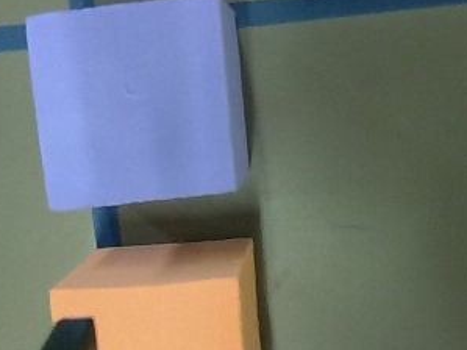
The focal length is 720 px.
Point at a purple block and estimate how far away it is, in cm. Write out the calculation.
Position in the image: (138, 99)
Edges: (127, 3), (151, 198)
Size in the image = √((151 − 127)² + (198 − 3)²) = 196 px
Real size ≈ 6.6 cm
Distance from the camera = focal length × real size ÷ size in the image = 720 × 6.6 ÷ 196 = 24.2 cm
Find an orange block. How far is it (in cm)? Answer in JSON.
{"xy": [174, 307], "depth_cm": 24.8}
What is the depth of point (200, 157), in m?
0.24
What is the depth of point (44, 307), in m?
0.31
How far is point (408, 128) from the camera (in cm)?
29.0
